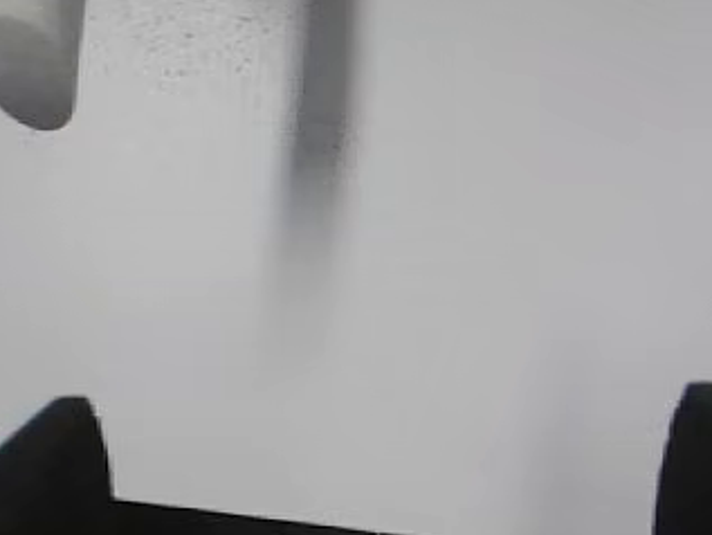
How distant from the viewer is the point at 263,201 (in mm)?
350

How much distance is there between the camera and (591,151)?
340mm

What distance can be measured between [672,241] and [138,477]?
0.604ft

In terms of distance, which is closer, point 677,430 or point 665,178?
point 677,430

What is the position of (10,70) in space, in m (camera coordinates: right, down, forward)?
(-0.065, -0.037, 0.210)

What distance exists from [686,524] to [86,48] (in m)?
0.287

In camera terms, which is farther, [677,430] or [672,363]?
[672,363]

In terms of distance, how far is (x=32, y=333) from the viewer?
0.357 metres

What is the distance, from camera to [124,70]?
35.3 centimetres

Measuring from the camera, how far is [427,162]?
0.345 metres

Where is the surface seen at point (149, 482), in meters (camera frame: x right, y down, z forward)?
(-0.065, 0.068, 0.355)

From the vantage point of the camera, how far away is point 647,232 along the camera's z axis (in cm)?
33.9

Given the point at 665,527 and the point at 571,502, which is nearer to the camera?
the point at 665,527

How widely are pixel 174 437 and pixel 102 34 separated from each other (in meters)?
0.130

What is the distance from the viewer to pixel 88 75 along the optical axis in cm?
35.4

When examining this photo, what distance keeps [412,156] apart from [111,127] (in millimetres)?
96

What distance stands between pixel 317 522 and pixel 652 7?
192 millimetres

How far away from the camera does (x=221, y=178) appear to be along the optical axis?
350mm

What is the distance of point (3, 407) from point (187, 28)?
0.134 meters

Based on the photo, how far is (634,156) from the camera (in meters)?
0.339

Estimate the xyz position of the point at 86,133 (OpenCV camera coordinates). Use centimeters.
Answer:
(-8.6, -4.3, 35.4)
